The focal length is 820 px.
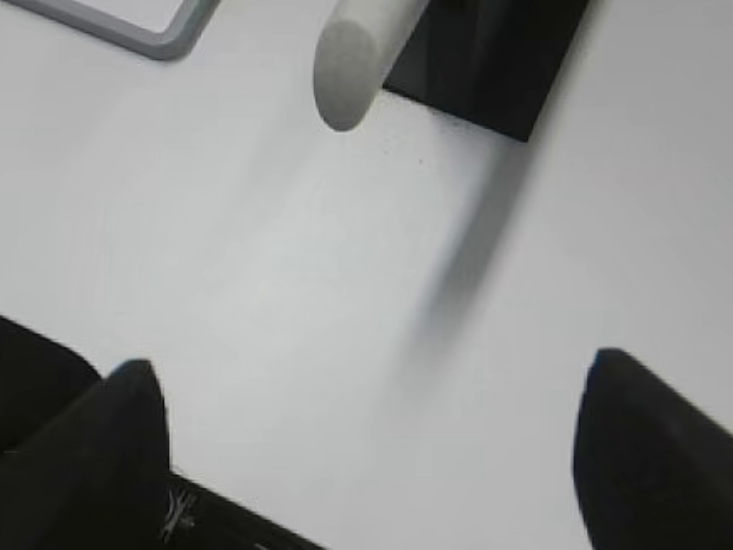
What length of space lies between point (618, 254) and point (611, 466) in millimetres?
249

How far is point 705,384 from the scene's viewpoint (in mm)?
327

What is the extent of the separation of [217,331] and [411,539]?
0.113 metres

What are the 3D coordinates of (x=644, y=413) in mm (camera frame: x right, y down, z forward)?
(33, 16, 98)

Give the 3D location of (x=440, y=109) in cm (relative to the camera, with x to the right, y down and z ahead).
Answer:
(3.3, -7.4, 36.4)

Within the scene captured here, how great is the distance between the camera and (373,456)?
12.83 inches

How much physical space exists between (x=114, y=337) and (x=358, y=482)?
0.116 metres

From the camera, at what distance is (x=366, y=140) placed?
0.362m

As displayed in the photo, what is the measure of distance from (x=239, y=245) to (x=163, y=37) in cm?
10.3

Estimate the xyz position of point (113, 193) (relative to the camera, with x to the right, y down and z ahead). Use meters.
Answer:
(-0.110, -0.036, 0.361)

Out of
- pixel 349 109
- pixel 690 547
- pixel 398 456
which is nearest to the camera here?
pixel 690 547

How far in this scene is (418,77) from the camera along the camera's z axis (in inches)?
14.10

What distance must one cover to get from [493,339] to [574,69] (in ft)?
0.424

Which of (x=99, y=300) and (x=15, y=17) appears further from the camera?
(x=15, y=17)

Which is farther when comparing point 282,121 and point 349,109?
point 282,121

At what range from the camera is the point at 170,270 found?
351 millimetres

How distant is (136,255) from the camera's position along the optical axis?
35.3 centimetres

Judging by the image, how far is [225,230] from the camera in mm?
354

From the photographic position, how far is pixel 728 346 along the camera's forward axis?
1.083 ft

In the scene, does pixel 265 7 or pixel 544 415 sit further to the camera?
pixel 265 7

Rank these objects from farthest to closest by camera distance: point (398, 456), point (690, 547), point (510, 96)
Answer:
point (510, 96) > point (398, 456) > point (690, 547)

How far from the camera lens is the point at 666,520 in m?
0.091
